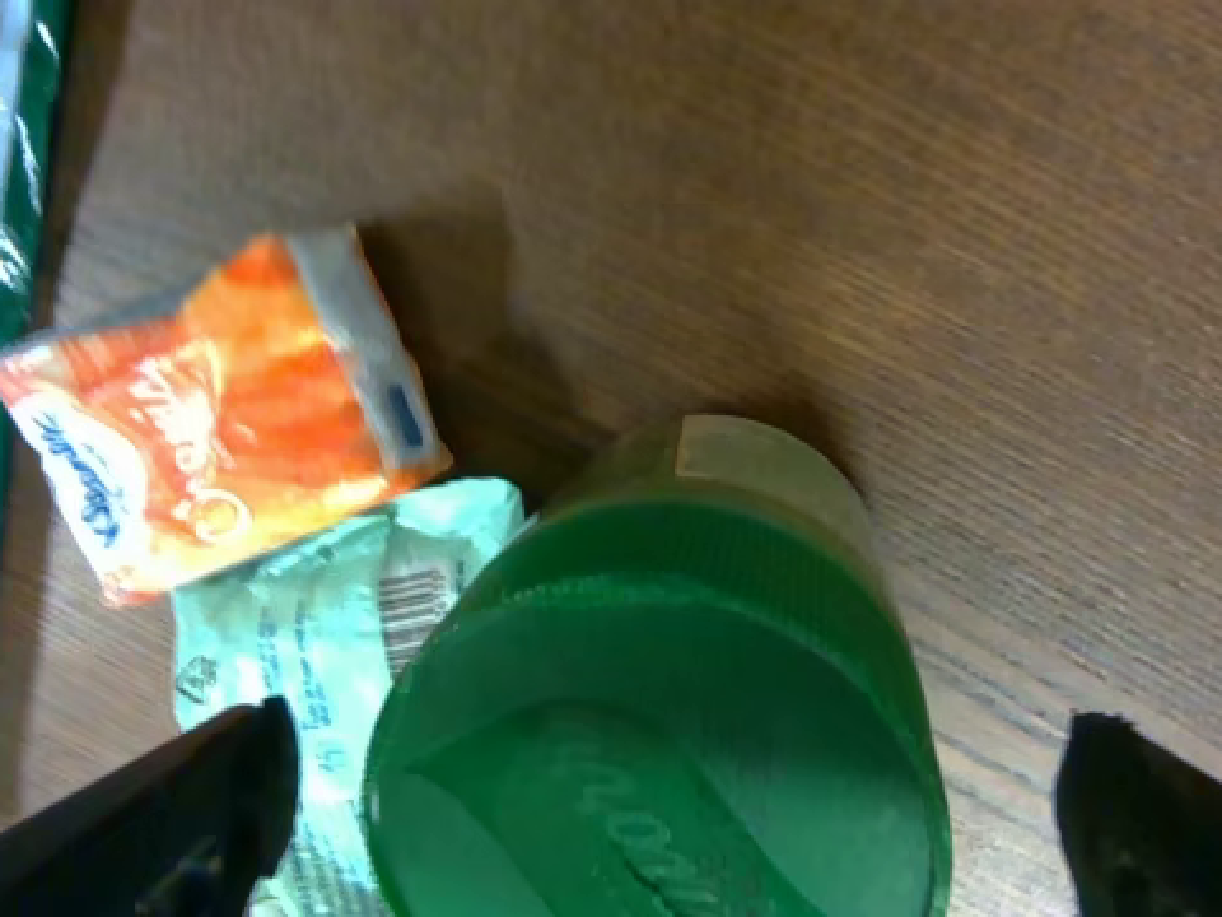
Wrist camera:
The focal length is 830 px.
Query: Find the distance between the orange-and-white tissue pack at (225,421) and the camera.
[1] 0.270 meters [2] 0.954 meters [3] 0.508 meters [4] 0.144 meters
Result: 4
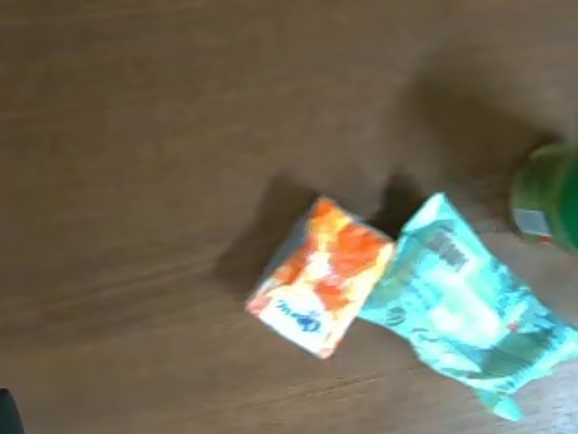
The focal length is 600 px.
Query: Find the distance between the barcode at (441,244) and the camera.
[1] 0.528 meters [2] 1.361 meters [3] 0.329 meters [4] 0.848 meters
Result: 3
